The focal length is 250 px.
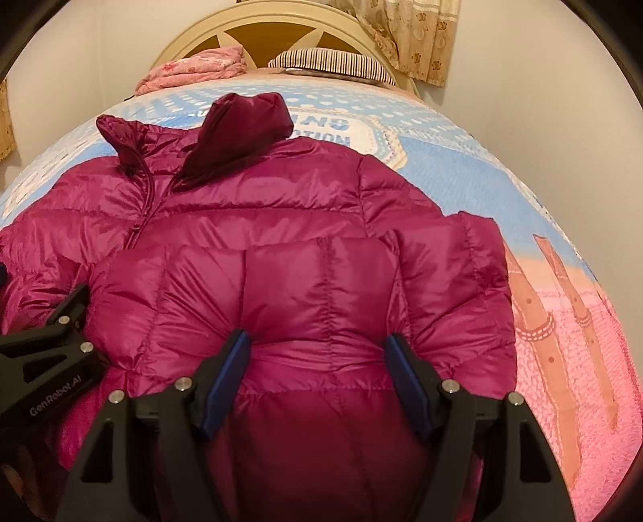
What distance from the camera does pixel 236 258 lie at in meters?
0.115

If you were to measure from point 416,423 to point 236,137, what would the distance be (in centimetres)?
19.3

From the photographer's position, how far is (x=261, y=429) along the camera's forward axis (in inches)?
3.15

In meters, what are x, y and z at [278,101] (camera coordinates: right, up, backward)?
(-0.029, 0.139, -0.161)

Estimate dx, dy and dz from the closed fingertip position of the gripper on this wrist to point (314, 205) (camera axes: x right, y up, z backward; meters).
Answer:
(-0.002, 0.082, -0.027)

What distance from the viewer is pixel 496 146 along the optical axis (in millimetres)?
1169

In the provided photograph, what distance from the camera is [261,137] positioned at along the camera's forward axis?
167mm

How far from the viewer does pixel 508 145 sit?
1.051m

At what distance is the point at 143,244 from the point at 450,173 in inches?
14.44

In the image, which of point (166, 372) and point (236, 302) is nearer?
point (166, 372)

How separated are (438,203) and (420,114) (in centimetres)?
58.1

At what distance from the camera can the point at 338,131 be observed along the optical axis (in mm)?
329

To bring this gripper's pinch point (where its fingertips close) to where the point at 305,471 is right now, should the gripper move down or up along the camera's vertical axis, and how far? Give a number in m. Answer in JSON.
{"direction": "down", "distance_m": 0.034}

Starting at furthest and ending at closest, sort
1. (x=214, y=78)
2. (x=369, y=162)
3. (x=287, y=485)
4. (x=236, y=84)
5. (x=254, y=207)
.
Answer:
1. (x=214, y=78)
2. (x=236, y=84)
3. (x=369, y=162)
4. (x=254, y=207)
5. (x=287, y=485)

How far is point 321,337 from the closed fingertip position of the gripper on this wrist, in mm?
27

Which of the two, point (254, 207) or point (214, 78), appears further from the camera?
point (214, 78)

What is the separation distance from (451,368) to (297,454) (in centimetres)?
7.8

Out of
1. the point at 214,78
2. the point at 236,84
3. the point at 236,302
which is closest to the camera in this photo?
the point at 236,302

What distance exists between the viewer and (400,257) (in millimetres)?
121

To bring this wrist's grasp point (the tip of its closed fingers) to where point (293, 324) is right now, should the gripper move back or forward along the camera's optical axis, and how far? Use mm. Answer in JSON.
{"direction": "back", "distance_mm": 25}

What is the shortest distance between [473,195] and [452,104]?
1.667 m

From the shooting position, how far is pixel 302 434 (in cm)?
7.9

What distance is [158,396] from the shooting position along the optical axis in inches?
2.45

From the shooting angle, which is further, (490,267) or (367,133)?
(367,133)

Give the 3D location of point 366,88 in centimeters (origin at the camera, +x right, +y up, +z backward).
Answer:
(21.4, 76.9, -79.1)

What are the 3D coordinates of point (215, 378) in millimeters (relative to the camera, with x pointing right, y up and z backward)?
(-33, -35, -72)

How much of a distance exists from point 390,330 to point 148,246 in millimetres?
145
